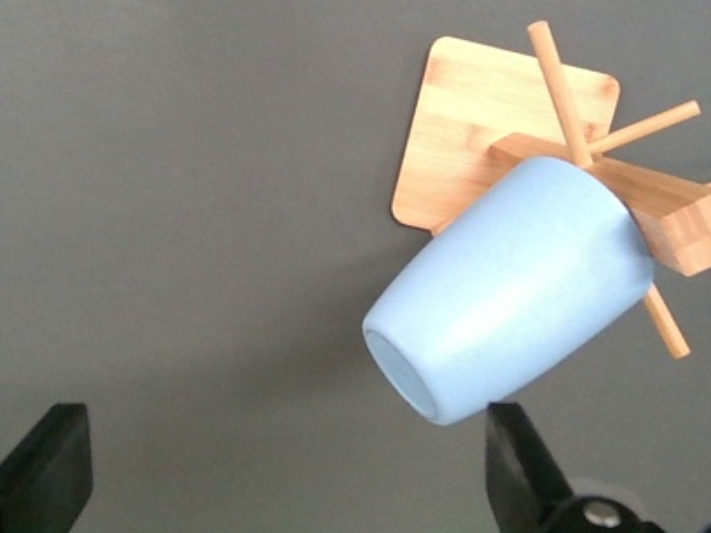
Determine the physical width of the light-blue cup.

72 millimetres.

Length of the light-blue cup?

123 millimetres.

